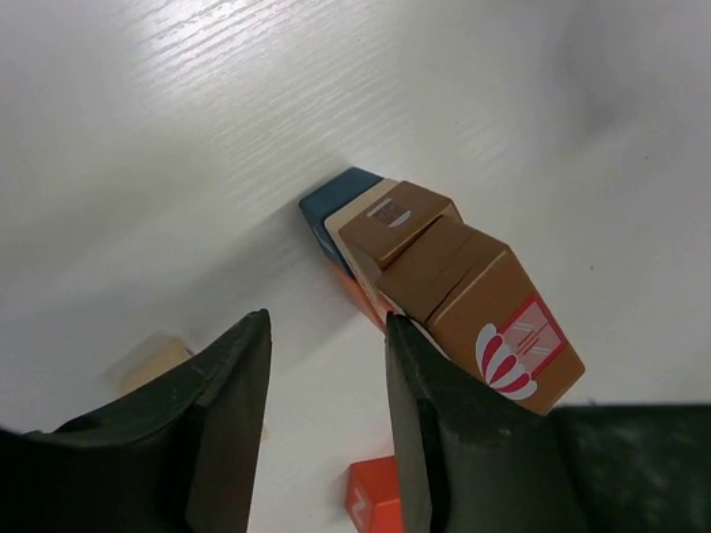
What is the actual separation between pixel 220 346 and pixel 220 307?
0.107 m

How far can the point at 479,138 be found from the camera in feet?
0.797

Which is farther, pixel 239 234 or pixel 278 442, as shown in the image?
pixel 278 442

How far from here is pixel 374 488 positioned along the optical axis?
10.33 inches

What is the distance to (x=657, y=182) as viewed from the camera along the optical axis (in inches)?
11.88

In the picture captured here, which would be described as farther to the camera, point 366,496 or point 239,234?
point 366,496

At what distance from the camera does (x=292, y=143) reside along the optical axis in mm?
208

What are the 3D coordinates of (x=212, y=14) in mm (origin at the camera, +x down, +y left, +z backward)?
(-87, 49, -181)

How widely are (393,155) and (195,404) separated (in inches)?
6.54

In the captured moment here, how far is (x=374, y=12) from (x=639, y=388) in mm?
302

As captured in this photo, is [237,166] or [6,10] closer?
[6,10]

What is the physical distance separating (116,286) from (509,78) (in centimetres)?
18.8

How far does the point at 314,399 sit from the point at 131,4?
0.586ft

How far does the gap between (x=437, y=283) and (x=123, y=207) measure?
121 mm

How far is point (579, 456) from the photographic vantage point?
3.3 centimetres

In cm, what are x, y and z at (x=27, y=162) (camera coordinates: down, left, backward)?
(-3.4, 10.9, -17.3)

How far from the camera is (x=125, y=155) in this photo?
18.5 cm

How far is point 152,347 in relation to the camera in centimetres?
21.2

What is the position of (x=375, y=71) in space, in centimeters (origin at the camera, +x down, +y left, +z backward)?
(-7.8, -0.8, -21.2)

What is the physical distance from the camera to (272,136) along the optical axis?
0.669ft

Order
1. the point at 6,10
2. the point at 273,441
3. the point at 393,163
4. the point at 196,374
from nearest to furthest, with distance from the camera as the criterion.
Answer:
1. the point at 196,374
2. the point at 6,10
3. the point at 393,163
4. the point at 273,441

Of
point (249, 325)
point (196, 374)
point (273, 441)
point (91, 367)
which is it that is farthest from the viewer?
point (273, 441)

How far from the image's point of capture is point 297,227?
22.1 cm
